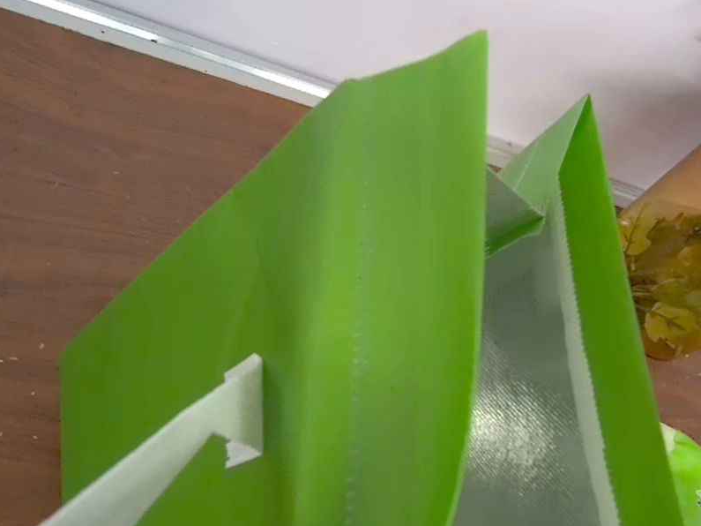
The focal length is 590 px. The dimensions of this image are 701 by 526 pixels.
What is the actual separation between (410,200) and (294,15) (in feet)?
1.34

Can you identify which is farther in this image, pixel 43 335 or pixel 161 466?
pixel 43 335

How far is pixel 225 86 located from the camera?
0.48 metres

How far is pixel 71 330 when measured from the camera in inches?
13.56

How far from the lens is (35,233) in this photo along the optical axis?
363mm

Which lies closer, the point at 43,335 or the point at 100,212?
the point at 43,335

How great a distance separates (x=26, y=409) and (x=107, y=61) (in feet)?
0.78

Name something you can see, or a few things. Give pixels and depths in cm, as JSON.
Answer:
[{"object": "bag", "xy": [277, 492], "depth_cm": 12.4}]

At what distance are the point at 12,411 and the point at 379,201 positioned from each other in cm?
27.5

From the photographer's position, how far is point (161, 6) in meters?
0.48

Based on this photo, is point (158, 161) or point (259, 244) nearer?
point (259, 244)

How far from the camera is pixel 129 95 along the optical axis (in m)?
0.44

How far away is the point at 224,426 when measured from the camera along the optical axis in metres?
0.13

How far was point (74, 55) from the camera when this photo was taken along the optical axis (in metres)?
0.43

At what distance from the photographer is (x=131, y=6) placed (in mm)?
475

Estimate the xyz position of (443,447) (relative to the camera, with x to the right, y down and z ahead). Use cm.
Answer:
(1.6, 3.0, 9.7)

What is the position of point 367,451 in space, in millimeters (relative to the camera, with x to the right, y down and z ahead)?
(3, 33, 106)

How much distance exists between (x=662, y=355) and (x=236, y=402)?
1.746ft
